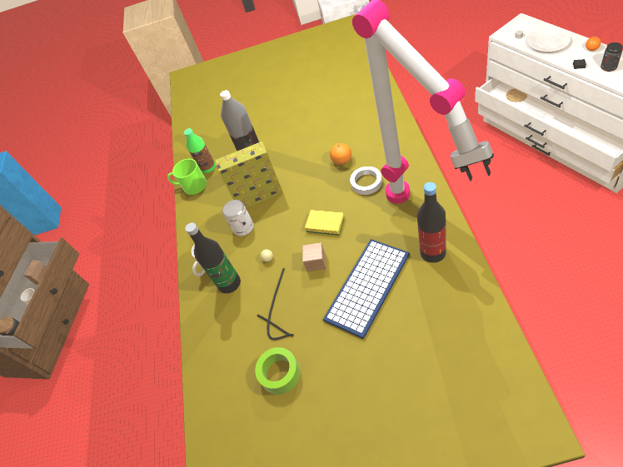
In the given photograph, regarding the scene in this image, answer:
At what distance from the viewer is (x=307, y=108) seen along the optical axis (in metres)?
2.015

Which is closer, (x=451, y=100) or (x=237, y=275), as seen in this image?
(x=451, y=100)

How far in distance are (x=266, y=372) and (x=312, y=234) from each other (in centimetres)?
47.0

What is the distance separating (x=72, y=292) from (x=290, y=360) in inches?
71.09

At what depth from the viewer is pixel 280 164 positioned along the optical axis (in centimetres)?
186.6

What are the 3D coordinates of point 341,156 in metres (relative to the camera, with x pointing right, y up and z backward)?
(0.104, 0.264, -1.746)

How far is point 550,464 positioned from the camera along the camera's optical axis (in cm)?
113.1

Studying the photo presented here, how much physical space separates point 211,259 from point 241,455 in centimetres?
52.1

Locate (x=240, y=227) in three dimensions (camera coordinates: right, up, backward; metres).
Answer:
(-0.233, 0.019, -1.666)

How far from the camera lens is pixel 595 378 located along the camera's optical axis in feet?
6.545

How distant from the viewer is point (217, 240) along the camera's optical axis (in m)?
1.718

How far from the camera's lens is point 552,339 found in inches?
83.43

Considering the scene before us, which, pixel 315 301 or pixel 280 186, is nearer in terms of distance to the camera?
pixel 315 301

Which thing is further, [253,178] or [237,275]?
[253,178]

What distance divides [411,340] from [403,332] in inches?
1.16

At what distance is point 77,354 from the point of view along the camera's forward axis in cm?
259.3

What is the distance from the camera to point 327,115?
196.6cm
